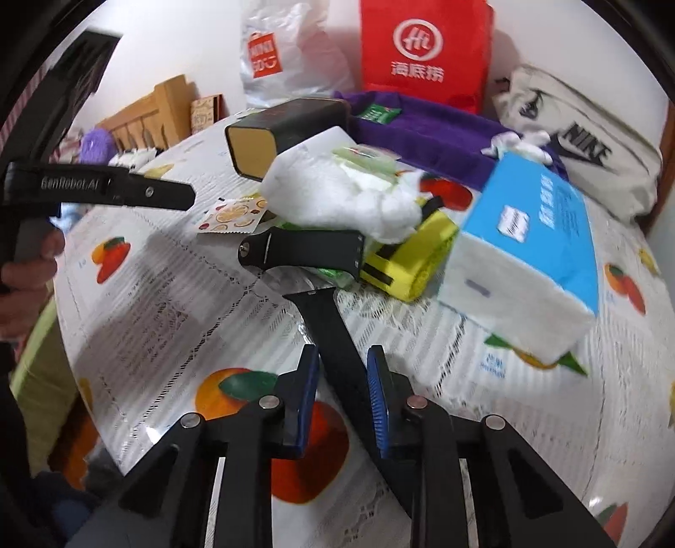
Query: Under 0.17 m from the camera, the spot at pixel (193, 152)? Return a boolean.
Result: False
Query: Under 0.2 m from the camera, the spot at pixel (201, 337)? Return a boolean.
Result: True
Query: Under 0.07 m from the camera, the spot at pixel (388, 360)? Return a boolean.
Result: False
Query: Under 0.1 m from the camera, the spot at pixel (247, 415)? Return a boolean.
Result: True
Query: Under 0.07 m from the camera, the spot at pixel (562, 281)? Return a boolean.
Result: False
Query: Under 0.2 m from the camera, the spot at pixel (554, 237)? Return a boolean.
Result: True
